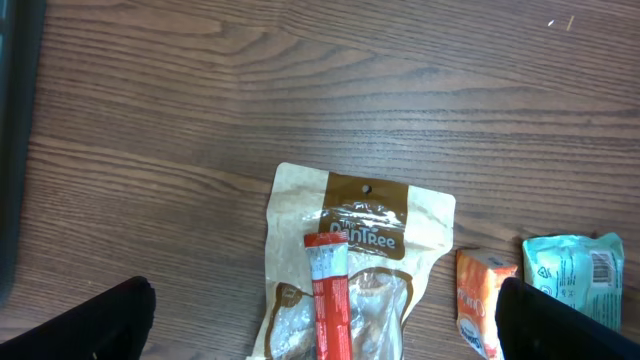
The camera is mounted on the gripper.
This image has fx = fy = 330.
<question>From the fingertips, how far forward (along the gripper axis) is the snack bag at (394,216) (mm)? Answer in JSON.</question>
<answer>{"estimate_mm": 155}</answer>
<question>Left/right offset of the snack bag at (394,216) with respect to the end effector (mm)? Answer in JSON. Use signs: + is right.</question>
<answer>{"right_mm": 60}</answer>
